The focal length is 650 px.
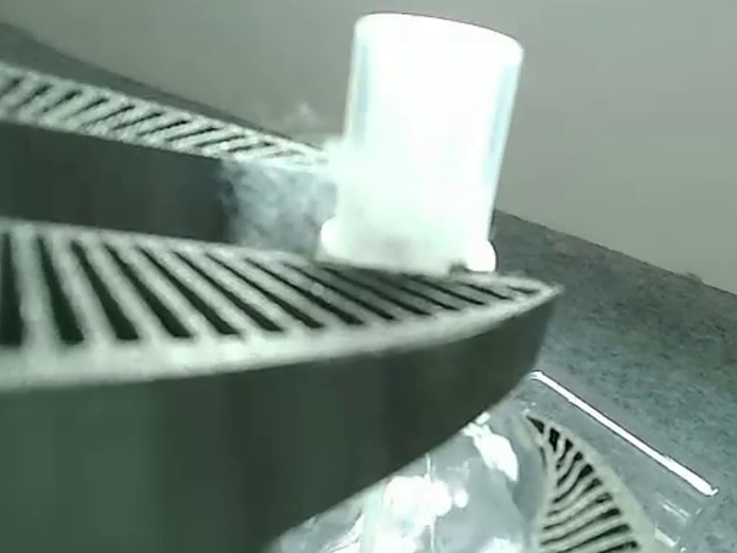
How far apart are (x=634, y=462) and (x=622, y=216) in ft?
0.693

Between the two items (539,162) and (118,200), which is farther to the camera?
(539,162)

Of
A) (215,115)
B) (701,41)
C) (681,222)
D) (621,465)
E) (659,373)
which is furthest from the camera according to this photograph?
(215,115)

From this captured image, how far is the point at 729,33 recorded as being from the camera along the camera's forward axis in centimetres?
36.6

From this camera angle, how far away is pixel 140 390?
48 mm

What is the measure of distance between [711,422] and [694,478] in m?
0.046

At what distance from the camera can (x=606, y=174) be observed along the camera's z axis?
0.437 metres

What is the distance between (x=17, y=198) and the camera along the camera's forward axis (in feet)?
0.275

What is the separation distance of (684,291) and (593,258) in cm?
6.3

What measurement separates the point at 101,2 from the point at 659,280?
1.727 feet

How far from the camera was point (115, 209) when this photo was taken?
0.089 meters

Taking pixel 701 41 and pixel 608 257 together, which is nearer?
pixel 701 41

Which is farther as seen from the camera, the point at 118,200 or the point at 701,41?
the point at 701,41

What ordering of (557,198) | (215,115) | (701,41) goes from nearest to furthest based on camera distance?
(701,41)
(557,198)
(215,115)

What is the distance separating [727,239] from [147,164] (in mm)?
417

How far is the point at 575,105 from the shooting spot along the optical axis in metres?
0.428

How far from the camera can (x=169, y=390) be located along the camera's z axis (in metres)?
0.048

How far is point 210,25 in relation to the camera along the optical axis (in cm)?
55.3

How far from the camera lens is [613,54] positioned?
403mm

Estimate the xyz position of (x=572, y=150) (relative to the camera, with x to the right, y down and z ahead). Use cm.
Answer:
(14.0, -8.7, 44.2)

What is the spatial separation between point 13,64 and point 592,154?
0.515 m

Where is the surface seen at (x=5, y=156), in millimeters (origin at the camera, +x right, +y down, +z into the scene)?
(-44, -15, 84)

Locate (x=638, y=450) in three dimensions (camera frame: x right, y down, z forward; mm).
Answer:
(125, 81, 292)
